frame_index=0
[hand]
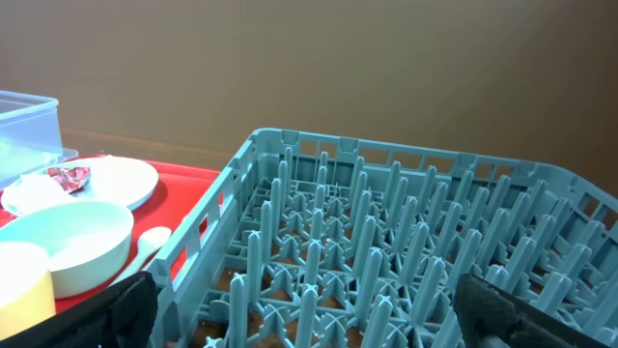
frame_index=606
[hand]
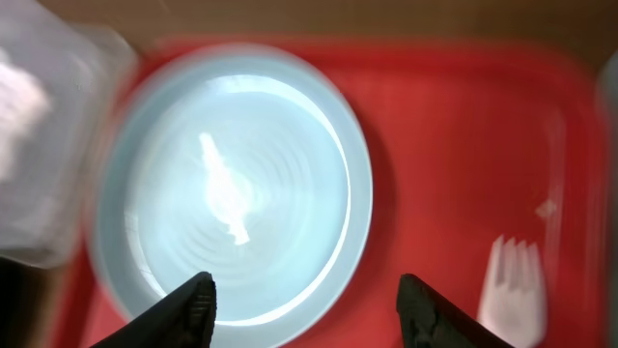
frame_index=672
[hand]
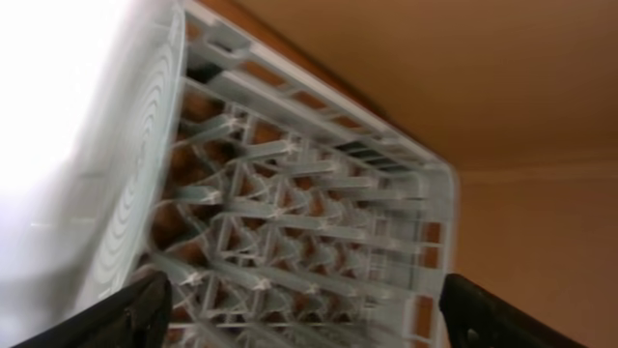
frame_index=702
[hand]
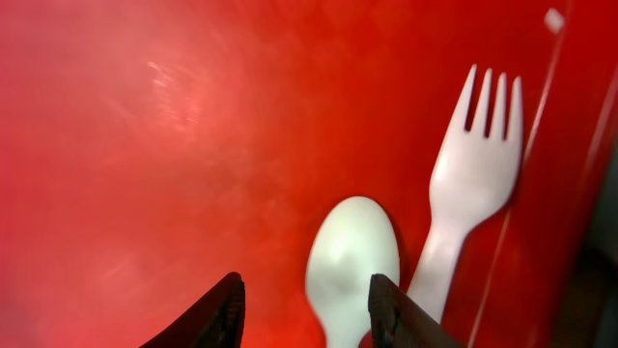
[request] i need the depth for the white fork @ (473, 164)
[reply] Roughly 0.107m.
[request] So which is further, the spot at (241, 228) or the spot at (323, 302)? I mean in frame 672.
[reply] The spot at (323, 302) is more distant.
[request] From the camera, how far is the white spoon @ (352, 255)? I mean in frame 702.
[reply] 0.112m or so.
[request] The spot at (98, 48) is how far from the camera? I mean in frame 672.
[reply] Depth: 0.234m.
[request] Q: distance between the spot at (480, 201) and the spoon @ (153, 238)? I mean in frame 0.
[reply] 0.442m or so.
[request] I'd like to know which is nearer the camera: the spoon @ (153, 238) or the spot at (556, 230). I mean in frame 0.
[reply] The spoon @ (153, 238) is closest.
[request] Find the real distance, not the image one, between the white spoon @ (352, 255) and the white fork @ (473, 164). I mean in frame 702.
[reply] Estimated: 0.052m.
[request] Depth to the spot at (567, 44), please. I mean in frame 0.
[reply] It's roughly 0.510m from the lens.
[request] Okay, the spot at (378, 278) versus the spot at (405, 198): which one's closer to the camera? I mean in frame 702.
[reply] The spot at (378, 278), I think.
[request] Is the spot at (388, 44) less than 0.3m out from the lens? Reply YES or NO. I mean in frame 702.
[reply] YES.
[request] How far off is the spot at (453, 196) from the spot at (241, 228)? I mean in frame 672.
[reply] Looks like 0.280m.
